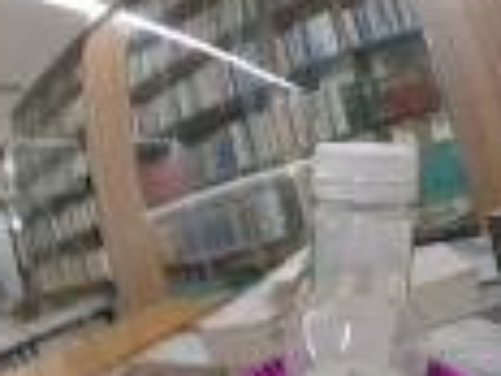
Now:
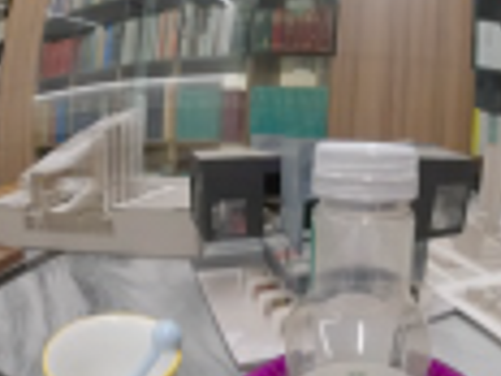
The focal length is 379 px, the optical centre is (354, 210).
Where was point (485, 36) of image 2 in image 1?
out of view
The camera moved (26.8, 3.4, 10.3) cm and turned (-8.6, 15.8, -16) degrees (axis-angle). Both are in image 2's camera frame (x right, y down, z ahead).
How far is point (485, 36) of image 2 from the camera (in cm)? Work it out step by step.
In image 1: out of view, so can't triangulate
Estimated depth ~ 184.0 cm
